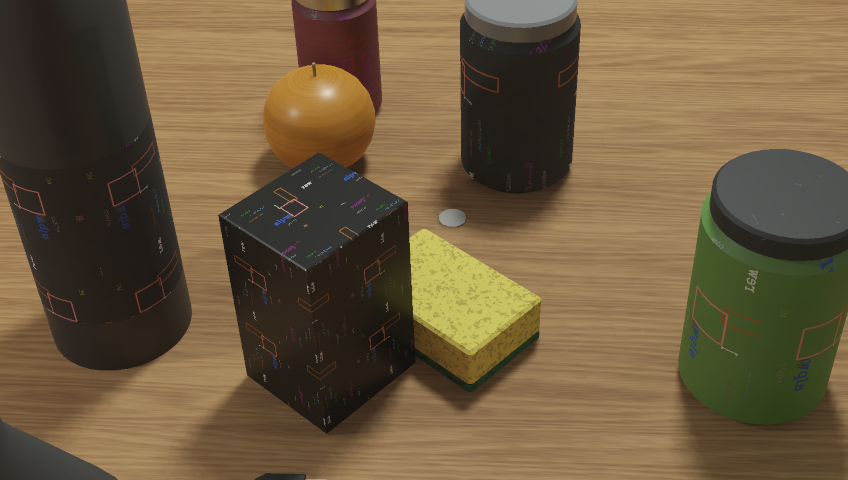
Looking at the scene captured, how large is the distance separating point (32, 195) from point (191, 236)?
0.189 metres

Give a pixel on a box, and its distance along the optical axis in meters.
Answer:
(321, 288), 0.628 meters

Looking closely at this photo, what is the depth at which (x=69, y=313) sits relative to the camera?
2.330 ft

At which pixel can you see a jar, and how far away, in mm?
(518,91), 797 mm

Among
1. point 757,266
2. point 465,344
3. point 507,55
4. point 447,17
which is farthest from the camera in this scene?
point 447,17

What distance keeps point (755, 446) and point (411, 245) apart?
0.242 meters

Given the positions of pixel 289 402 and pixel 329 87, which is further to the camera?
pixel 329 87

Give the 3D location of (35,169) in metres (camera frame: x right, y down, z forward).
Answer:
(-0.207, -0.037, 0.639)

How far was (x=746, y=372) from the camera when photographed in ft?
2.167

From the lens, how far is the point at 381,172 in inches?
34.78

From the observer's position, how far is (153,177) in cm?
68.4

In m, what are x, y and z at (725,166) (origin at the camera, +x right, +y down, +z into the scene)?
(0.162, -0.040, 0.647)

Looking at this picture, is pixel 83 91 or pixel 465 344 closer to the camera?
pixel 83 91

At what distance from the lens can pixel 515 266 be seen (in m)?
0.801

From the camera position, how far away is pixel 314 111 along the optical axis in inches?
32.75

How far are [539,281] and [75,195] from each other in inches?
11.93

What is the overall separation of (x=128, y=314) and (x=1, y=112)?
0.151 m

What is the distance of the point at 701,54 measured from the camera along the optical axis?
3.260 feet

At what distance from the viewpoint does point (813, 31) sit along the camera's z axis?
1.016m
